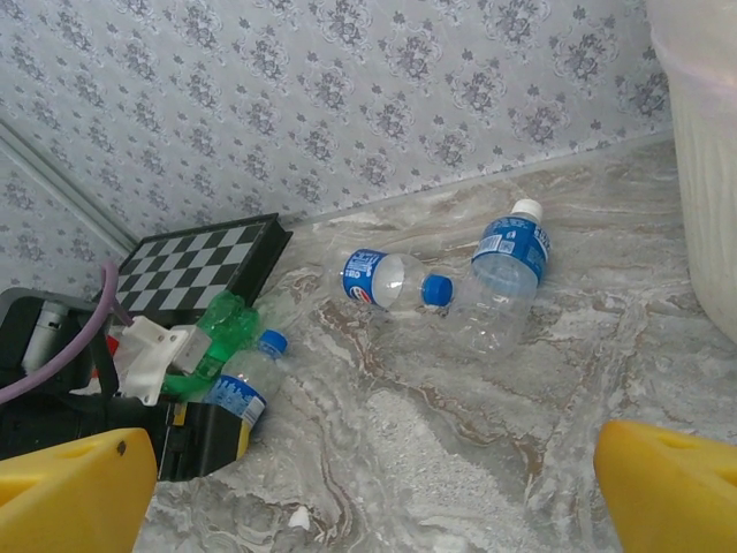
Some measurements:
(1) If the gripper needs to reach the white-capped bottle located at (489, 310), does it go right or left from the camera's viewpoint?
Solution: right
(2) Mirror this picture across its vertical midline: is the white-capped bottle located at (489, 310) now right or left of centre?
Solution: left
